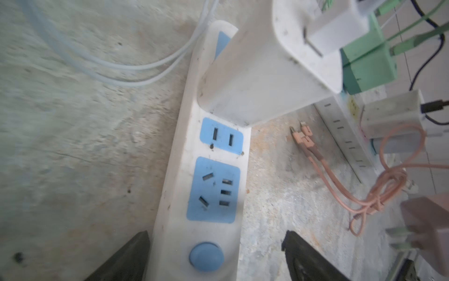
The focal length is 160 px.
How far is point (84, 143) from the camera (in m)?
0.090
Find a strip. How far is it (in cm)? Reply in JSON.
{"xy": [206, 170], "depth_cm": 9.5}
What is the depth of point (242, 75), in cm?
6.9
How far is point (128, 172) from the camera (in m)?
0.100
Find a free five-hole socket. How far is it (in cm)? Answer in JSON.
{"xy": [213, 192], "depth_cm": 9.5}
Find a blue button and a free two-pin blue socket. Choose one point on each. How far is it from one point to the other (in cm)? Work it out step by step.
Blue button: at (206, 256), depth ≈ 8.5 cm
Free two-pin blue socket: at (221, 139), depth ≈ 10.3 cm
Difference across the image ≈ 6.0 cm
Depth difference = 10.3 - 8.5 = 1.8 cm
Distance = √(difference across the image² + depth difference²) = √(6.0² + 1.8²) = 6.3 cm
